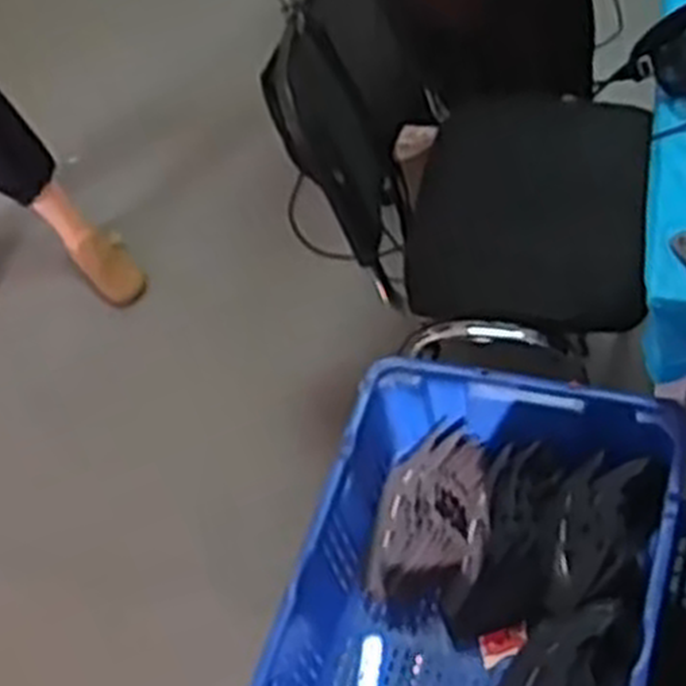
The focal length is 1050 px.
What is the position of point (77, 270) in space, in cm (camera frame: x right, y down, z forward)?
(-57.7, -14.8, 245.9)

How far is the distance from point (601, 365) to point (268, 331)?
0.702 metres

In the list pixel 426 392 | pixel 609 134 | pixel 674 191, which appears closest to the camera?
pixel 674 191

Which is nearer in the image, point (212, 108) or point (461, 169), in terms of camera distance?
point (461, 169)

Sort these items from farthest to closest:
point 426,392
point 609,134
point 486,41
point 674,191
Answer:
1. point 486,41
2. point 609,134
3. point 426,392
4. point 674,191

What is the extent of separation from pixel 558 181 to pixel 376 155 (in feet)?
1.150

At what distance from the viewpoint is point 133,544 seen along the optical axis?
2.144 meters

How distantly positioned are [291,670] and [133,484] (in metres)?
1.013

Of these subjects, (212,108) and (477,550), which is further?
(212,108)

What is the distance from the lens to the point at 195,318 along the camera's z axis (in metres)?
2.357

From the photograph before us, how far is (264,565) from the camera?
2067 millimetres

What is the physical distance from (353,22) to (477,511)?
114.5cm

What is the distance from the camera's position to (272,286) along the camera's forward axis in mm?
2264

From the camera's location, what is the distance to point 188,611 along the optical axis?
2.058m

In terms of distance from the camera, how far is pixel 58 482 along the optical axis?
2213 millimetres

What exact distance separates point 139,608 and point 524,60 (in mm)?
1315

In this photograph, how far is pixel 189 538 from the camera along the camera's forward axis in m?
2.125

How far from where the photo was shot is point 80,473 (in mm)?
2225

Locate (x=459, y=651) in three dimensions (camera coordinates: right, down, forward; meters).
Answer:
(0.151, 0.404, 1.331)

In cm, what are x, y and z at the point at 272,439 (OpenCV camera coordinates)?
(-14.1, 20.0, 216.1)

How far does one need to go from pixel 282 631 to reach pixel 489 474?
35.9 cm

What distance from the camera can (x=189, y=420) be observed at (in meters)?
2.240

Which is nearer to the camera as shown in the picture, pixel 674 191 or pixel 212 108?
pixel 674 191
